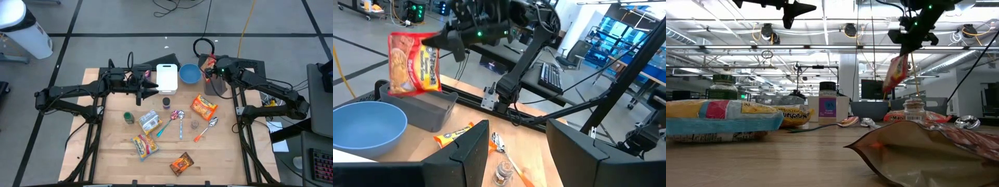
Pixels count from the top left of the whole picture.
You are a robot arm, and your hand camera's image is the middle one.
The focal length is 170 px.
- Operator question: is the grey bin at 424,108 on the right of the gripper?
- No
- From the tips of the fingers, how far forward along the approach axis is the grey bin at 424,108?
- 32 centimeters
- Is the gap between the fingertips and the red-and-yellow food packet at 411,62 smaller than 56 centimeters?
- Yes
